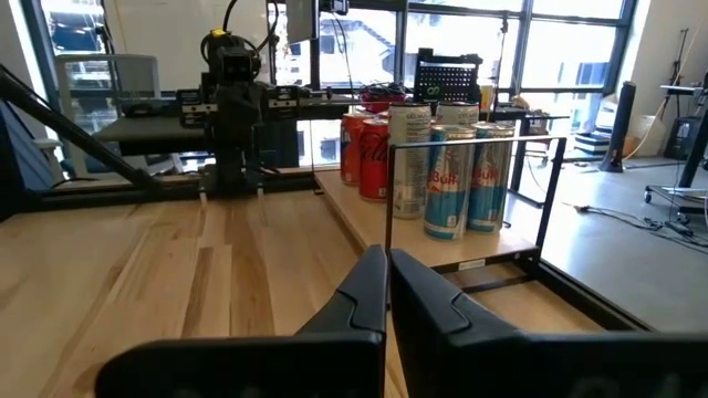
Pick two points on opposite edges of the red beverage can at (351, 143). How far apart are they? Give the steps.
Real size ≈ 12.7 cm
Edges: (344, 182), (357, 113)
Apparent size = √((357 − 344)² + (182 − 113)²) = 70 px
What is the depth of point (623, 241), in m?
2.509
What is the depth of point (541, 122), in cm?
357.6
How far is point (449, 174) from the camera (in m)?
0.419
